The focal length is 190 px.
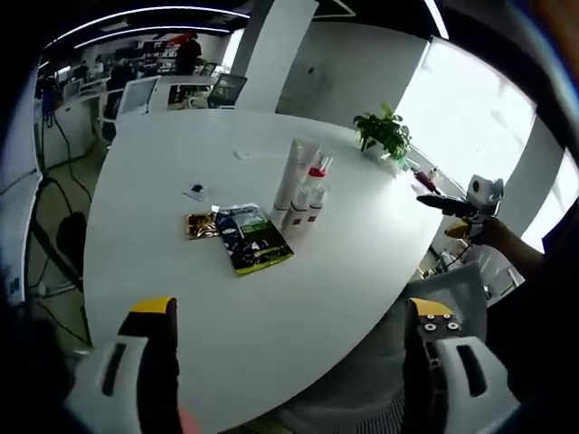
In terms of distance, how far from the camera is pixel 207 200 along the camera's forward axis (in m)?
0.390

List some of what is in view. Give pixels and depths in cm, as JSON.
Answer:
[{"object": "tall white tube", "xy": [297, 172], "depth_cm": 33.9}, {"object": "white table", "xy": [344, 262], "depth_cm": 39.1}, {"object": "green packet", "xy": [253, 239], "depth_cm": 35.2}, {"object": "small brown packet", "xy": [201, 224], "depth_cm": 33.7}, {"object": "potted plant", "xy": [384, 133], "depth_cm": 92.4}, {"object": "red-capped bottle", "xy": [317, 170], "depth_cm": 36.7}]

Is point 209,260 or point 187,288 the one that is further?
point 209,260

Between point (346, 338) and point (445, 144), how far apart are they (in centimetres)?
255.5

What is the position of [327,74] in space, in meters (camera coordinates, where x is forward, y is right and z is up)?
(2.550, 0.593, 2.428)

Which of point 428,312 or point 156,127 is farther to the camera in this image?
point 156,127

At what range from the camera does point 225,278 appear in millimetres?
283

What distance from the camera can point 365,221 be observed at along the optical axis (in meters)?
0.538

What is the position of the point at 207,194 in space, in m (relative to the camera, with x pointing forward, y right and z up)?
(0.401, -0.194, 0.051)

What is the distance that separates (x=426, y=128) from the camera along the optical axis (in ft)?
5.981

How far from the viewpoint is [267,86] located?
2.415 metres

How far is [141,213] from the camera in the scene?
0.982 ft

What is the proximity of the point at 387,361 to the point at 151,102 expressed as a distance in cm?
254.0

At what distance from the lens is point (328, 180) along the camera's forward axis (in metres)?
0.644

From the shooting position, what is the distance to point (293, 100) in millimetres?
3230

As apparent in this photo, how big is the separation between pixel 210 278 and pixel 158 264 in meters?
0.094

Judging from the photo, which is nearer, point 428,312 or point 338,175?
point 428,312

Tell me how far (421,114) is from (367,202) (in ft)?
7.361
